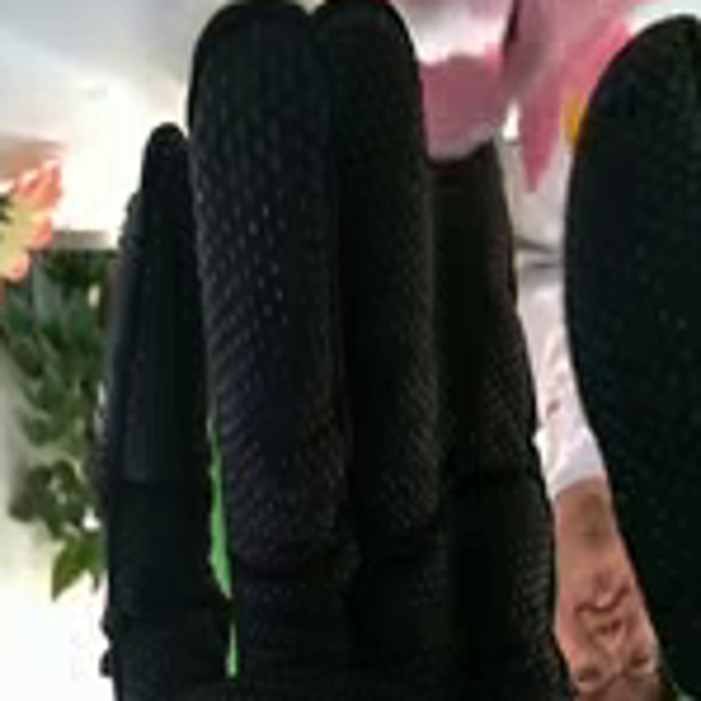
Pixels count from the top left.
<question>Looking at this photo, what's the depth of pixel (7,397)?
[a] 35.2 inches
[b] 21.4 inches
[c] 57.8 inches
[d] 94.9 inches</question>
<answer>[d]</answer>
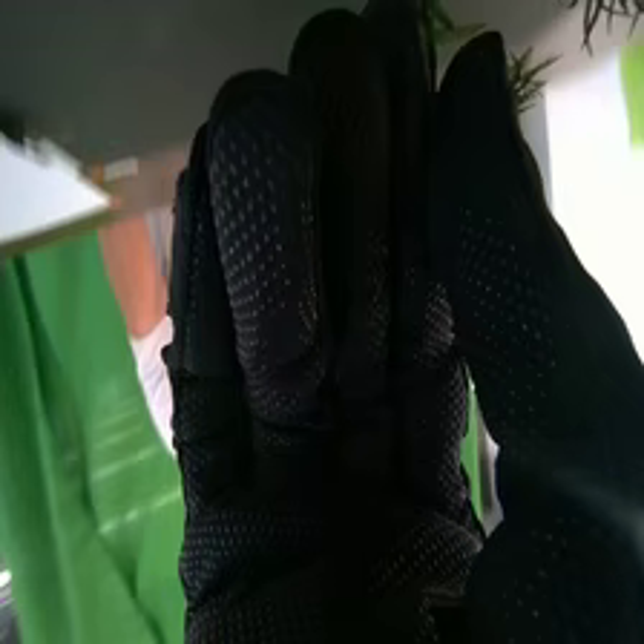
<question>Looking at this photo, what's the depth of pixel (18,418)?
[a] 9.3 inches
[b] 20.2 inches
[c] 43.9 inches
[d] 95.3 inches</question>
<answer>[c]</answer>
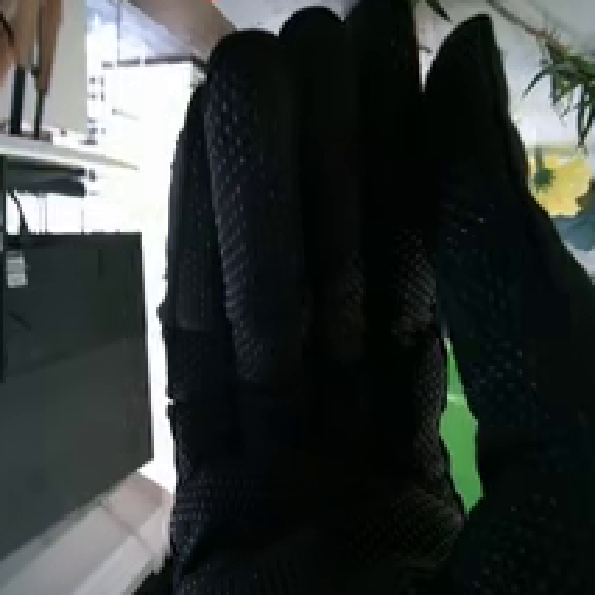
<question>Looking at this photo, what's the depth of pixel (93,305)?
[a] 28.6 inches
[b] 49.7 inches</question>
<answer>[a]</answer>
